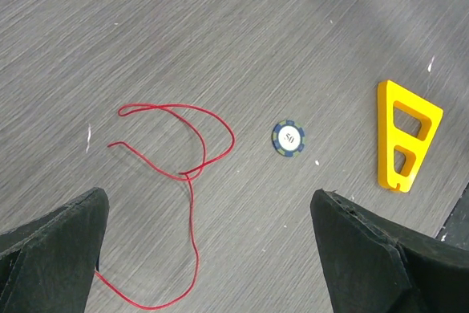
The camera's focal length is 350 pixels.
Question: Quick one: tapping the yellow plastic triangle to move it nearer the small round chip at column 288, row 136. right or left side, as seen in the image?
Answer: right

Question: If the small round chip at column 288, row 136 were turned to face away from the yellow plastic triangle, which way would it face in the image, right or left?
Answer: left

